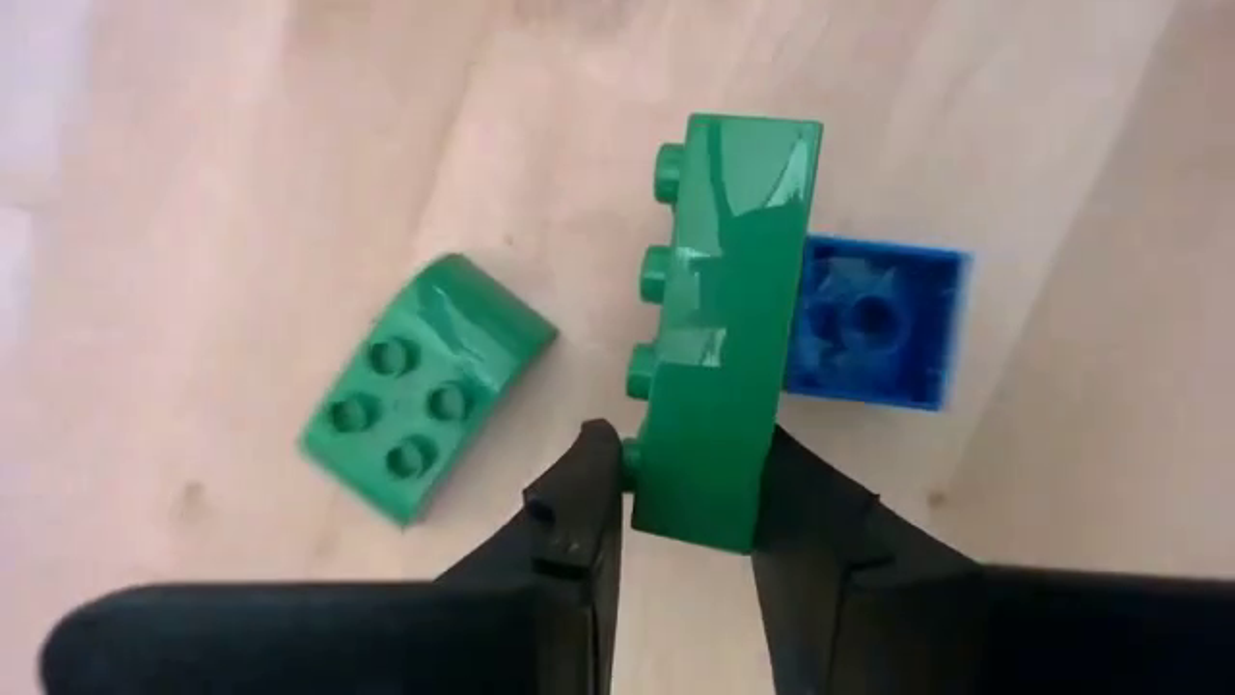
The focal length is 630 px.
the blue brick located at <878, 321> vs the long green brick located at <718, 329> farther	blue brick
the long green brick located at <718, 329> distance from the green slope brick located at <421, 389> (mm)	73
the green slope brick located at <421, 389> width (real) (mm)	30
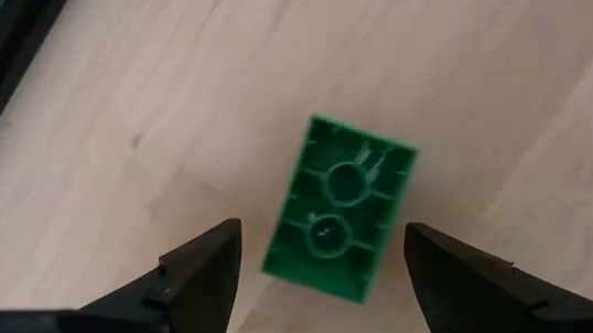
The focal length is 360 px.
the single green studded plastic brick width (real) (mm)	35
